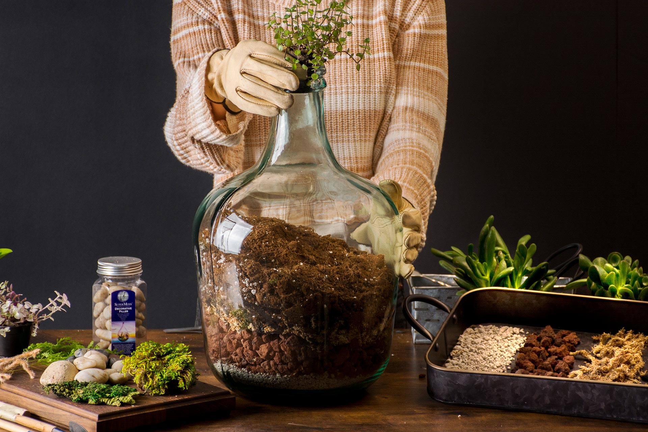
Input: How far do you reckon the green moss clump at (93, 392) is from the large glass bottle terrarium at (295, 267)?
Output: 0.30 metres
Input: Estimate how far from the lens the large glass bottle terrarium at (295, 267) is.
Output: 1.17 metres
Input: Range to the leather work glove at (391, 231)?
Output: 1.28 metres
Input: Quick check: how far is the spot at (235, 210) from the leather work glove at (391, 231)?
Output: 0.23 metres
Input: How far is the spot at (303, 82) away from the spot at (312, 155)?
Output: 0.10 metres
